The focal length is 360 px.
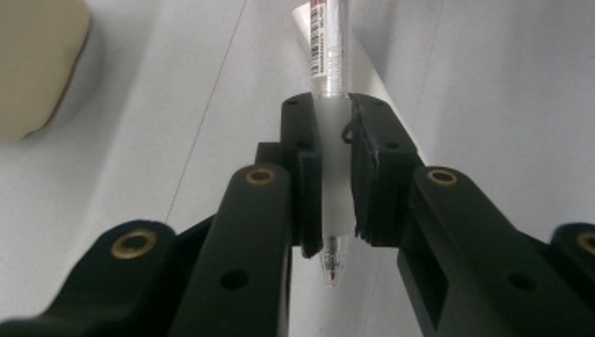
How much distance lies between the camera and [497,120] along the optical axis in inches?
5.92

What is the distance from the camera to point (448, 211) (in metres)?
0.065

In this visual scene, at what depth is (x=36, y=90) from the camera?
0.153 meters

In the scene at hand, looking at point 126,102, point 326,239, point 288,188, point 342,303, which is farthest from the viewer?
point 126,102

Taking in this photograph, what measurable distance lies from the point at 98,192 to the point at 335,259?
4.56 inches

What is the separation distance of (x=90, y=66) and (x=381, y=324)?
0.178 meters

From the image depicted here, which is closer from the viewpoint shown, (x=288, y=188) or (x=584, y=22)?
(x=288, y=188)

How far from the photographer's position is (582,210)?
140 millimetres

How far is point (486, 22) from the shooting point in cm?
15.9

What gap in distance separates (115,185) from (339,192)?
0.367 ft

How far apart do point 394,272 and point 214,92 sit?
0.112m

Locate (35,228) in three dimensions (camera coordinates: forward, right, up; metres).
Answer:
(0.162, -0.117, -0.027)

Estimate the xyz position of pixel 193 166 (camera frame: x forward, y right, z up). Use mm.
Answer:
(160, -46, 1)

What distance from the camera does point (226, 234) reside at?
6.1 cm

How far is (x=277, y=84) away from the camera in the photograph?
0.536 feet

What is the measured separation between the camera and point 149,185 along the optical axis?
16.0cm

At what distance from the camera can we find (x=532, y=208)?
14.2 centimetres

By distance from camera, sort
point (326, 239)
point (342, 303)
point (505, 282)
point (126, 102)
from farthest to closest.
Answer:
point (126, 102), point (342, 303), point (326, 239), point (505, 282)

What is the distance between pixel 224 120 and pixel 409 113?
0.272ft

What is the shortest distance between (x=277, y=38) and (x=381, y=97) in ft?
0.207

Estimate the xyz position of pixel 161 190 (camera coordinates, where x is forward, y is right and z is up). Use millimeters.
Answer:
(159, -60, -10)

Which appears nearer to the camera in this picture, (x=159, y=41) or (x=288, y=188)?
(x=288, y=188)

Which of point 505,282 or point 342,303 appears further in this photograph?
point 342,303
